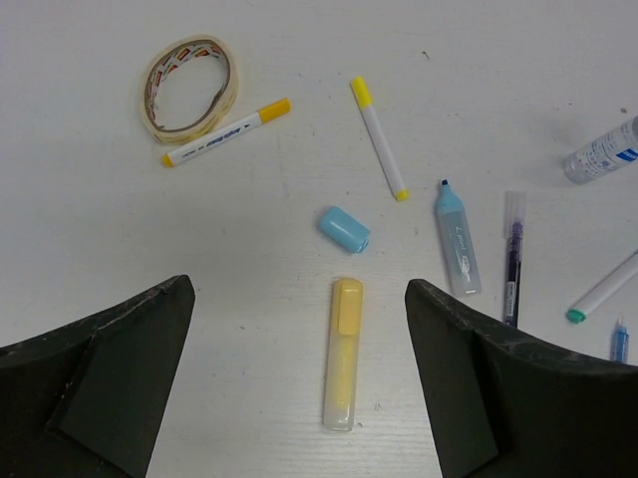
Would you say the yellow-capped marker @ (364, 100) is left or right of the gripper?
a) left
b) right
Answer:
b) right
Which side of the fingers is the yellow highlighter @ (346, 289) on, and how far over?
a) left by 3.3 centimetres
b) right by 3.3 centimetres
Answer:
b) right by 3.3 centimetres
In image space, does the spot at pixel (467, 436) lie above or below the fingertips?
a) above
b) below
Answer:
b) below
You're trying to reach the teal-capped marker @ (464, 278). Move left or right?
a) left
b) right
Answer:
b) right
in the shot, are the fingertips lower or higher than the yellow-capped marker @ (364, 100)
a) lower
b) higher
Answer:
a) lower
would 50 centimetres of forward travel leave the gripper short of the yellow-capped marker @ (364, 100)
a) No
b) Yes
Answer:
a) No
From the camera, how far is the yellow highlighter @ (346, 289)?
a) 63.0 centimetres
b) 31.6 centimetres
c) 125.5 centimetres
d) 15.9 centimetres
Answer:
b) 31.6 centimetres
